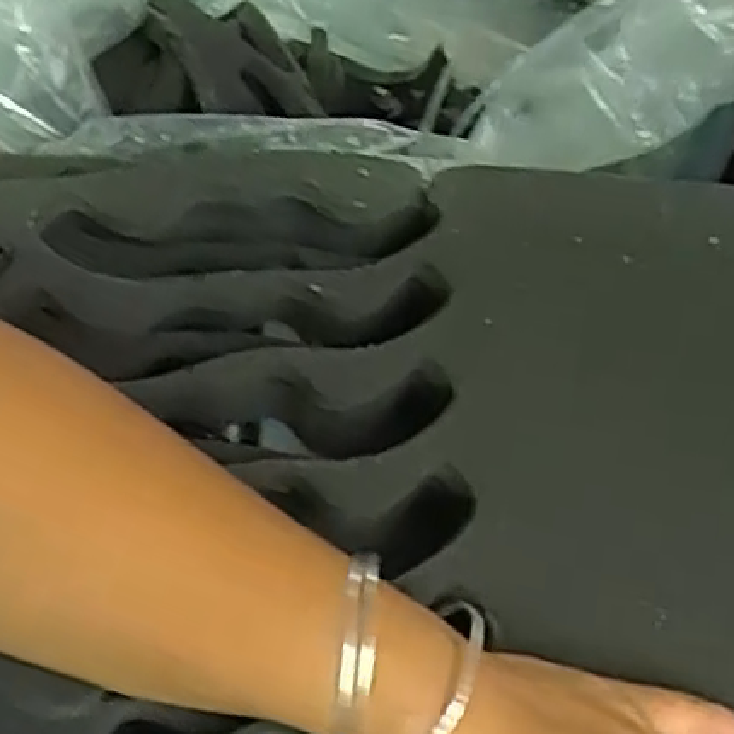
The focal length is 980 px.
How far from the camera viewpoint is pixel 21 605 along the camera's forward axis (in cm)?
31.6

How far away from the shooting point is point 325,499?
0.404 m

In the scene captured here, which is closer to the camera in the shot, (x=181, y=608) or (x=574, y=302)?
(x=181, y=608)

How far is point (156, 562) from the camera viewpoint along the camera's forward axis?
312 millimetres

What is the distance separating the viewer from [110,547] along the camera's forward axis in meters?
0.310

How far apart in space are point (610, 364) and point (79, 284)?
25.7cm

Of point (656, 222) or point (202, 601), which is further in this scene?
point (656, 222)

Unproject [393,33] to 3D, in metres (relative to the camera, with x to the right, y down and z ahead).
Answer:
(0.021, -0.266, 0.757)

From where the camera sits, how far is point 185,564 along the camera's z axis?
12.39 inches

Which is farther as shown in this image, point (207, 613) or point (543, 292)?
point (543, 292)

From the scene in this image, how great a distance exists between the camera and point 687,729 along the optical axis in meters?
0.359

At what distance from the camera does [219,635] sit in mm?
313

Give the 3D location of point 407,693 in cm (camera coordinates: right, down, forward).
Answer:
(1.2, 9.9, 31.1)

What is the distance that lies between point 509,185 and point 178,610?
0.297 metres

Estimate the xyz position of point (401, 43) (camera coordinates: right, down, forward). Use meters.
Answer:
(0.028, -0.257, 0.757)

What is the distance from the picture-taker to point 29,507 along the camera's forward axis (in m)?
0.307

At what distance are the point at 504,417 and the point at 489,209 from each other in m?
0.110

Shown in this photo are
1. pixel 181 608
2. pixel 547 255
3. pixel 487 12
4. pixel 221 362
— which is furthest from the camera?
pixel 487 12

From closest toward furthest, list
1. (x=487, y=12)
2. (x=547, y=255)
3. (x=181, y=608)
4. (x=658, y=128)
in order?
(x=181, y=608), (x=547, y=255), (x=658, y=128), (x=487, y=12)

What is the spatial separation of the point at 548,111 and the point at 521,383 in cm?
19.2

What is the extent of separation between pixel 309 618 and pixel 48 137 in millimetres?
386

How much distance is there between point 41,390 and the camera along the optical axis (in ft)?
1.052

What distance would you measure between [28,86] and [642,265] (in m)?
0.371
